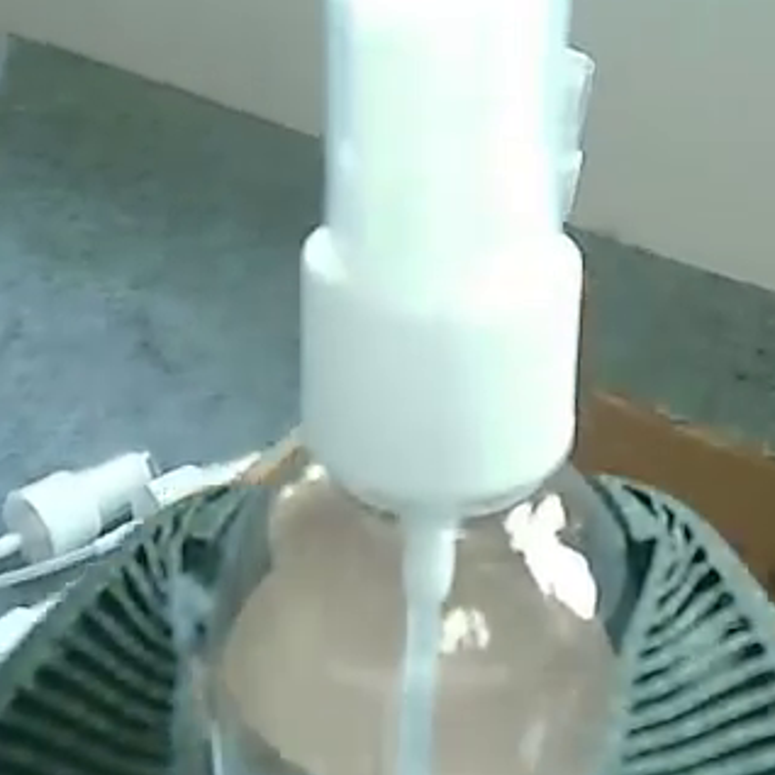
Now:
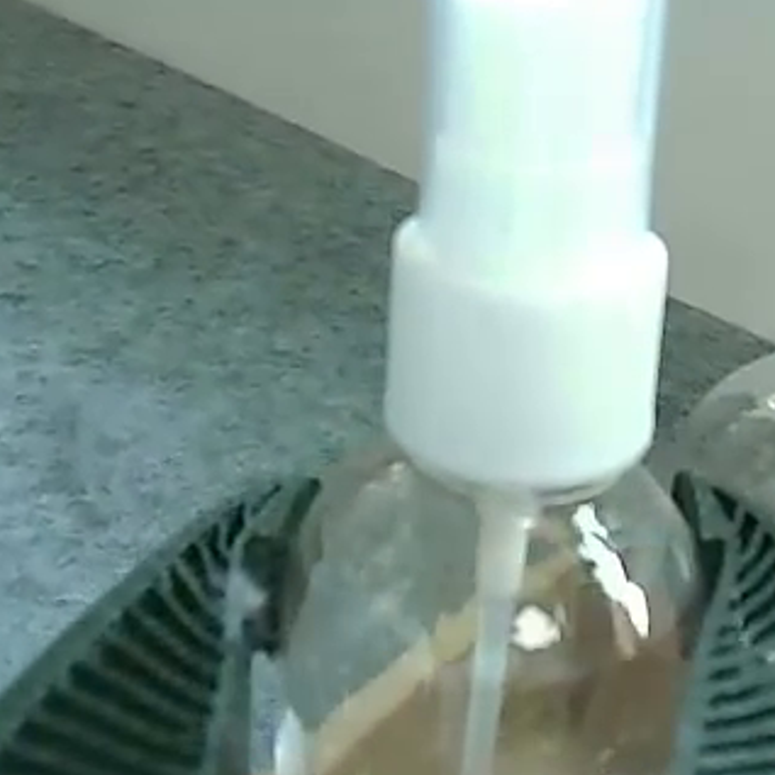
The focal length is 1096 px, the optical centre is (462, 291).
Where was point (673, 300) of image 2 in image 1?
hidden
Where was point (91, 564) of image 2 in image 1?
[178, 393]
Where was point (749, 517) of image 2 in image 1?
on the gripper
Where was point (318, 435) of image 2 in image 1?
[293, 316]
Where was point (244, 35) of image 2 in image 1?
[202, 53]
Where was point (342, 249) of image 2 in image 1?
[293, 201]
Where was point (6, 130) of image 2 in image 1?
[48, 145]
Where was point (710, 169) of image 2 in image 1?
hidden
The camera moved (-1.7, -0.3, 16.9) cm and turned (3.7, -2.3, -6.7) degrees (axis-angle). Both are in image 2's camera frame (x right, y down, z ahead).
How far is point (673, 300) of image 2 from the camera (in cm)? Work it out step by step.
Same point in image 1: hidden, so can't triangulate
Estimated depth: about 34.8 cm
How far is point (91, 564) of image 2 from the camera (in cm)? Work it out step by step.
Same point in image 1: (178, 393)
Lens distortion: small
Without the rotation = (178, 393) rotated by (-3.7, 2.3, 6.7) degrees = (209, 432)
Disparity in y = 432 - 564 = -132 px
Pixels from centre = 432 - 291 = 141 px
Depth = (focal length * move down - pixels from centre * move ahead) / disparity = (1096 * (-0.3) - 141 * 16.9) / (-132) = (-328.8 - 2382.9) / (-132) = -2711.7 / (-132) = 20.5 cm
